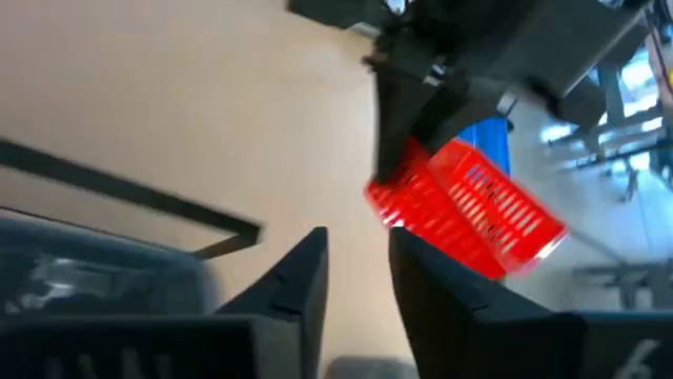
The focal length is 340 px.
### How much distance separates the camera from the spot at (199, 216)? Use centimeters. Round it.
Looks like 35 cm.

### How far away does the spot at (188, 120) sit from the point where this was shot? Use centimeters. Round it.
It's roughly 37 cm from the lens.

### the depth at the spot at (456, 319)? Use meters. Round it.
0.06 m from the camera.

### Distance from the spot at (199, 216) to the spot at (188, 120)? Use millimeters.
Roughly 105 mm in a straight line.

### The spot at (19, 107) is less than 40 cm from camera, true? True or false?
True.

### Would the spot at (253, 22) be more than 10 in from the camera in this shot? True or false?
True.

